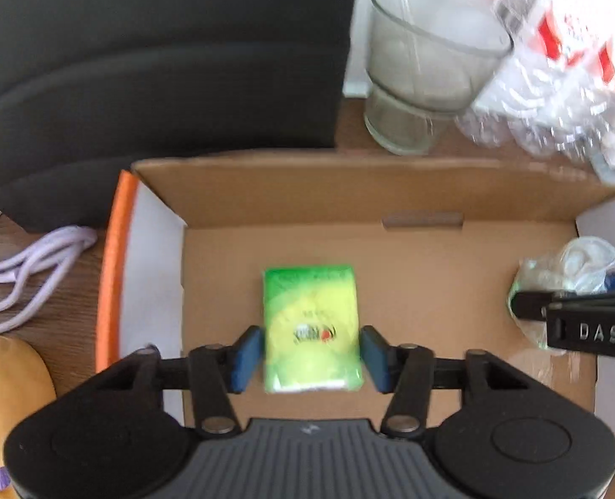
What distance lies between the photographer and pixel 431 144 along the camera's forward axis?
0.21 meters

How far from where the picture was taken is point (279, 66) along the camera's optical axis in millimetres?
95

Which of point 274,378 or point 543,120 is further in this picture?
point 543,120

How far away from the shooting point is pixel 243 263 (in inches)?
7.42

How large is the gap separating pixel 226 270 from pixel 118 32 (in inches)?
5.65

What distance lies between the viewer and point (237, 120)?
0.12 metres

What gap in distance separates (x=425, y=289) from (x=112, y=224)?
17.6 cm

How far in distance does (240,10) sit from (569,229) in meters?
0.28

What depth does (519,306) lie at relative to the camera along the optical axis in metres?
0.16

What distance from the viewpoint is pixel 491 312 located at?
0.601ft

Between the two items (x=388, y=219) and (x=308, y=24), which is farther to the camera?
(x=388, y=219)

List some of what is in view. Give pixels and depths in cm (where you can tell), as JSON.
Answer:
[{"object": "open cardboard box", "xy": [356, 193], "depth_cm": 16.1}, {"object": "white cable", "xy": [31, 268]}, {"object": "green tissue pack", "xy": [311, 327], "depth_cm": 15.8}]

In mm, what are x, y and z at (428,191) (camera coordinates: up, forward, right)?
(32, 159, 65)

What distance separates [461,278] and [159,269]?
183 mm

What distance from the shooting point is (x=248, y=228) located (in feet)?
0.64

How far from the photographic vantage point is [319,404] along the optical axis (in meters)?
0.17

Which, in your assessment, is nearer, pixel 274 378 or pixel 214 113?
pixel 214 113

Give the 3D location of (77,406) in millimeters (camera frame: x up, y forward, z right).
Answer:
(-37, 53, -55)
